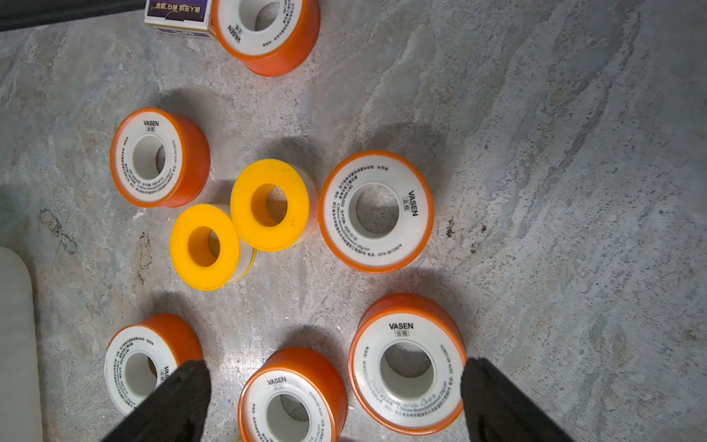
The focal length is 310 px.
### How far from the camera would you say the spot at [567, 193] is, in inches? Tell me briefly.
It's about 7.4 in away.

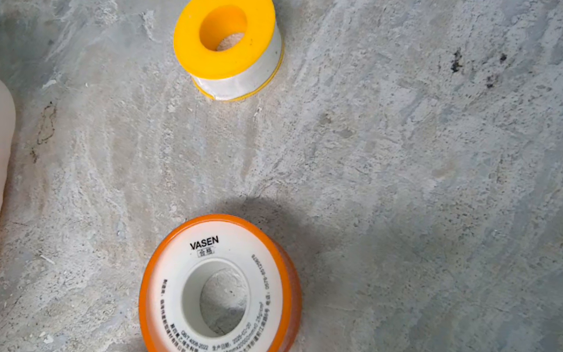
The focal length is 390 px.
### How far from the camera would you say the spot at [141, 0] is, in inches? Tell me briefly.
It's about 10.0 in away.

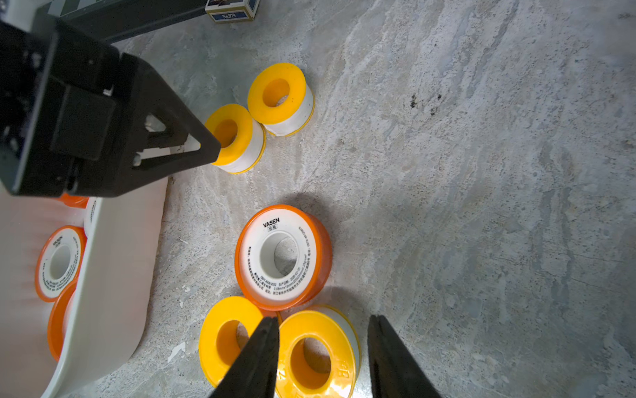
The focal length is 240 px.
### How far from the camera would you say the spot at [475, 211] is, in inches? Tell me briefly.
It's about 6.3 in away.

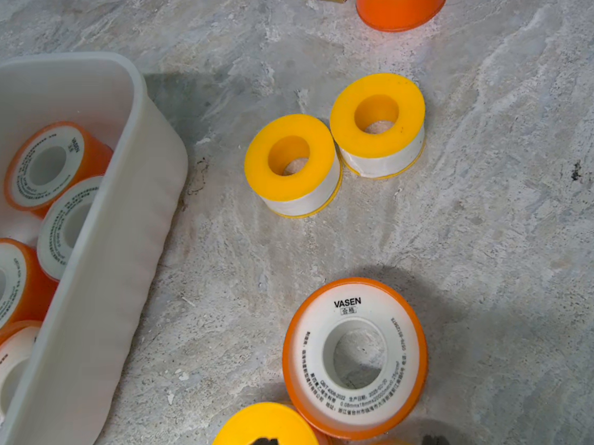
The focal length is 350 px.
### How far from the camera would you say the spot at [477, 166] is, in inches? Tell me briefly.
It's about 8.0 in away.

